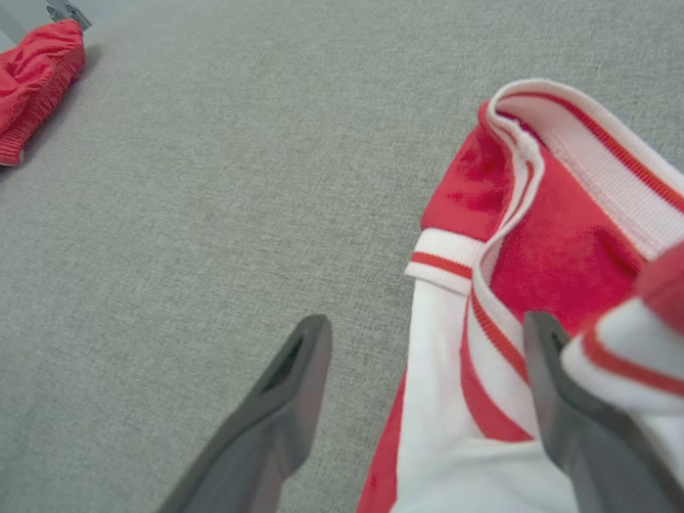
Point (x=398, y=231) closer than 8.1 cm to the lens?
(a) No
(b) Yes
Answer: (a) No
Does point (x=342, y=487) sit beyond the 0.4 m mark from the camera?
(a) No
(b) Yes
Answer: (a) No
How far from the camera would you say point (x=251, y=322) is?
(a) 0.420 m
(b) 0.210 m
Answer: (b) 0.210 m
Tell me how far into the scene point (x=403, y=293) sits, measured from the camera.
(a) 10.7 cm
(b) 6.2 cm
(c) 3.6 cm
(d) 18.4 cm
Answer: (d) 18.4 cm
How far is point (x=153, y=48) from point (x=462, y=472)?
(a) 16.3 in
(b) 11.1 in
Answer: (a) 16.3 in
